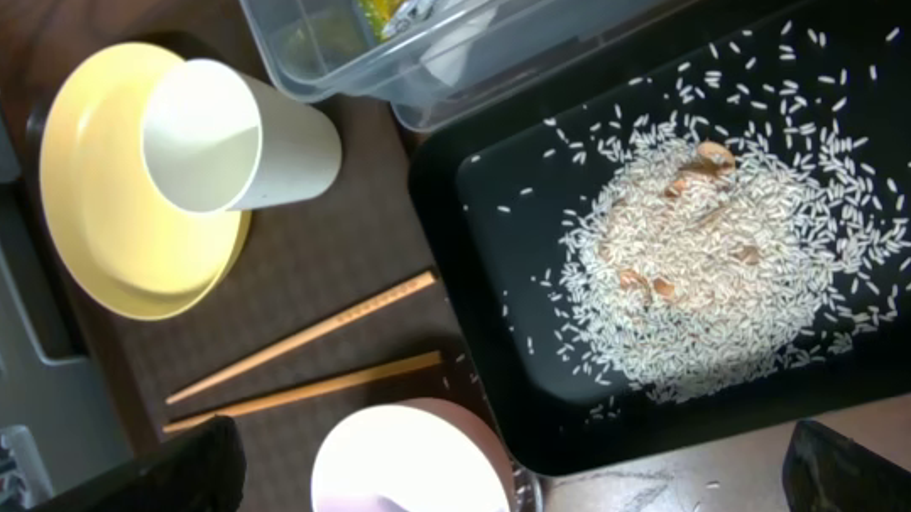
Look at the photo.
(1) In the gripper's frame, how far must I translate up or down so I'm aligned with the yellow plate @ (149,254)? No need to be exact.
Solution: In gripper coordinates, the vertical correction needed to align with the yellow plate @ (149,254) is 8 centimetres down.
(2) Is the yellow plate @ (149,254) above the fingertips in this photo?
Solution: Yes.
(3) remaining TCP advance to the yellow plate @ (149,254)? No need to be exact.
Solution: Roughly 29 centimetres ahead of the tips.
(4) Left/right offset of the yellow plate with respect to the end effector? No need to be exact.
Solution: About 26 centimetres to the left, I think.
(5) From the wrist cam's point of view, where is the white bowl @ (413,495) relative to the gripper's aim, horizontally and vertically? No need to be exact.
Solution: 6 centimetres to the left and 20 centimetres down, roughly.
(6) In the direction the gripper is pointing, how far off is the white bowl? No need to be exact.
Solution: 18 centimetres or so.
